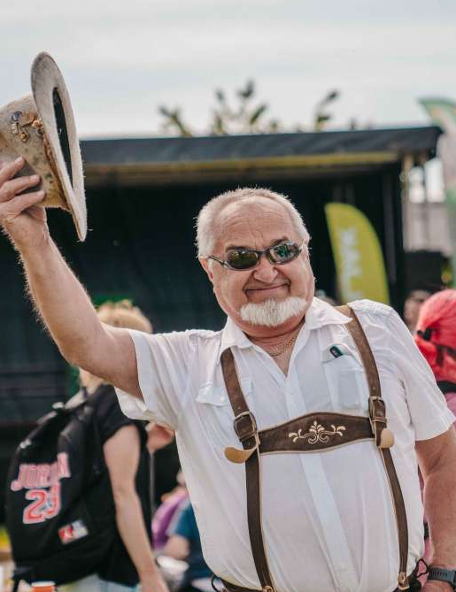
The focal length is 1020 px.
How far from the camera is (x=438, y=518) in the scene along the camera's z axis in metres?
2.83

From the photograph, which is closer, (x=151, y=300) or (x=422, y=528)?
(x=422, y=528)

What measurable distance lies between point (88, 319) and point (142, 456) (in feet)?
6.26

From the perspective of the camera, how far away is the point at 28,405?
1222 centimetres

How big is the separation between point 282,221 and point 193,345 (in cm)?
43

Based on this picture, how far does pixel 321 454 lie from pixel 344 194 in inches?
369

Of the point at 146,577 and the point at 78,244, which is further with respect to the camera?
the point at 78,244

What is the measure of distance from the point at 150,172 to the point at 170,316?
2.00 meters

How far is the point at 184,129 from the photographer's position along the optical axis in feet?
92.5

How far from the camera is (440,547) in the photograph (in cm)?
280

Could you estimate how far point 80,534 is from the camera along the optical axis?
4142 millimetres

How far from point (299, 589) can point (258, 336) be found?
0.67 meters

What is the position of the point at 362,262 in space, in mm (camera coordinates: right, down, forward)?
(1449, -362, 10911)

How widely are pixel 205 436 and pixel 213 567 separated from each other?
36 centimetres

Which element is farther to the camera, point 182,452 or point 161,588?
point 161,588

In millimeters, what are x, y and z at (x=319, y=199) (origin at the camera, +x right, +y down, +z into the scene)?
(1088, -1151, 12093)

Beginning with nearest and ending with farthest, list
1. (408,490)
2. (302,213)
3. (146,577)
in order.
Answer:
(408,490) → (146,577) → (302,213)

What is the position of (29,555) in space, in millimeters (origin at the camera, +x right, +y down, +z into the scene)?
(-808, 1057, 4162)

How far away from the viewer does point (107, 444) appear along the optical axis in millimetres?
4177

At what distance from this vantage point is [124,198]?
12353 millimetres

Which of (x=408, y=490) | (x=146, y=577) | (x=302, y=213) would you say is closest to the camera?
(x=408, y=490)

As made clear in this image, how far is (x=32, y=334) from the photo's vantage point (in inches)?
494

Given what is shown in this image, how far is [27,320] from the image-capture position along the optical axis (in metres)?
12.5
